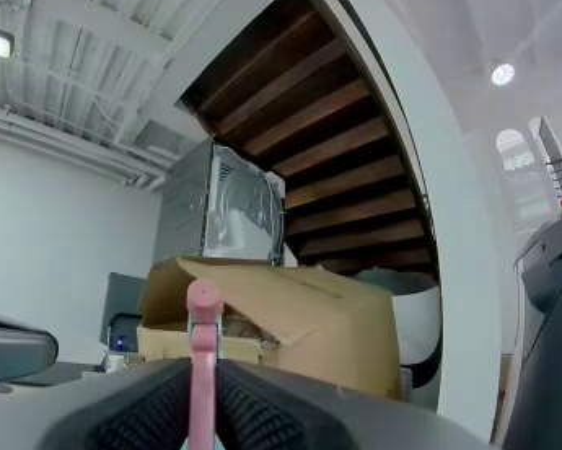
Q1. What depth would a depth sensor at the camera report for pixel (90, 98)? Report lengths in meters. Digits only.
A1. 1.70

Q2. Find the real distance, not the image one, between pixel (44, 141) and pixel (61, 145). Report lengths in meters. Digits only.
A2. 0.17

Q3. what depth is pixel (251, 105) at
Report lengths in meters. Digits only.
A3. 1.74

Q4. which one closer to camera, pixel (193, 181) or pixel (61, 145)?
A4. pixel (193, 181)

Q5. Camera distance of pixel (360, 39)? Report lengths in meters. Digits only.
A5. 1.52

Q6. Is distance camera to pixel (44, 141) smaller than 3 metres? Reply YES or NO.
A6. YES

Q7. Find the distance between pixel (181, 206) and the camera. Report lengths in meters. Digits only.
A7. 1.17

